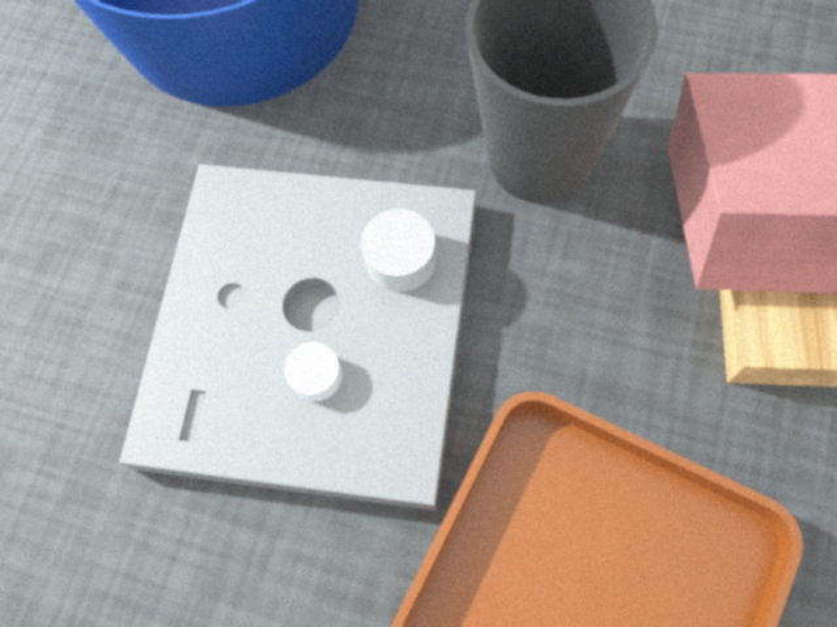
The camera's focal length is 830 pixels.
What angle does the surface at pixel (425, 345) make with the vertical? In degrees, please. 90
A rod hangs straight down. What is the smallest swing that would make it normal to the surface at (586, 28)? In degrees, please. 83
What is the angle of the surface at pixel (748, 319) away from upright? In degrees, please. 90
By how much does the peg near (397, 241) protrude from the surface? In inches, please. 0.7
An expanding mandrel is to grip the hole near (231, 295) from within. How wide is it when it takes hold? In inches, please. 0.5
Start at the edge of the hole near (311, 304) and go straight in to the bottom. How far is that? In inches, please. 0.4
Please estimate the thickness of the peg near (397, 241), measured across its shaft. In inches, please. 1.3
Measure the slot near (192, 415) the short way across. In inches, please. 0.3
